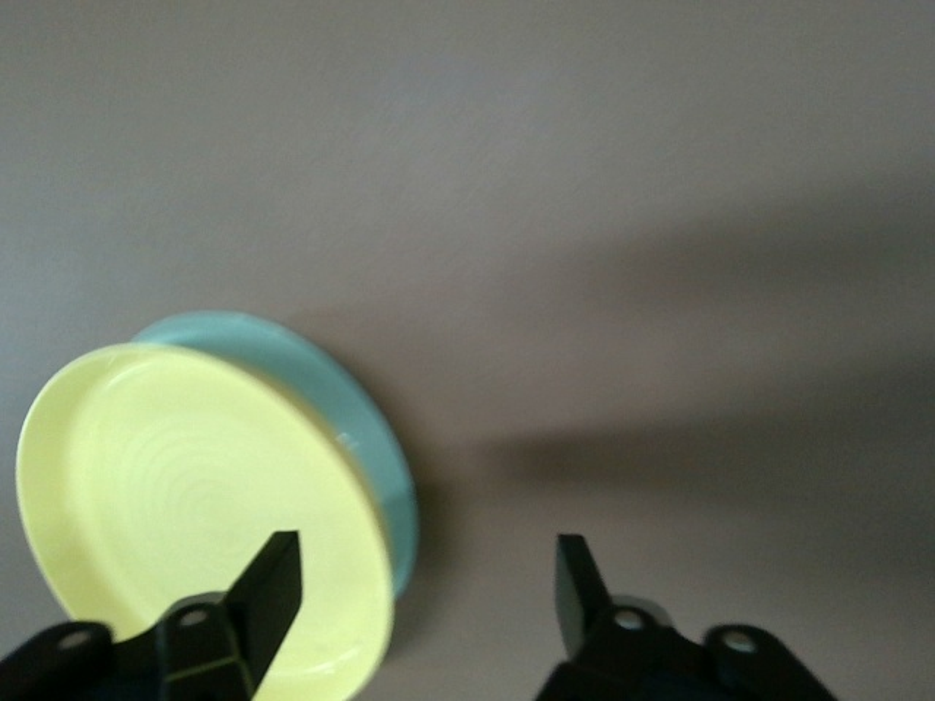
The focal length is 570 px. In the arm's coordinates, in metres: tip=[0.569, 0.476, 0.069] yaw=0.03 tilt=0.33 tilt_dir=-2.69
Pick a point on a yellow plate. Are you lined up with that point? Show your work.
Yellow plate: at (164, 460)
Where the gripper would land: (495, 456)
Gap right in the picture ≈ -0.156 m
Gap up in the picture ≈ -0.014 m
Picture right, in the arm's axes = (cos(yaw), sin(yaw)) = (cos(0.03), sin(0.03)) = (1.000, 0.030)
Picture up, in the arm's axes = (-sin(yaw), cos(yaw)) = (-0.030, 1.000)
Move = gap right * picture right + gap up * picture up = -0.156 * (1.000, 0.030) + (-0.014) * (-0.030, 1.000) = (-0.156, -0.019) m
Target = tip + move = (0.569, 0.476) + (-0.156, -0.019) = (0.413, 0.457) m
Length of the move = sqrt((-0.156)^2 + (-0.019)^2) = 0.157 m
Lined up (within 0.02 m)? 0.157 >= 0.02, so no
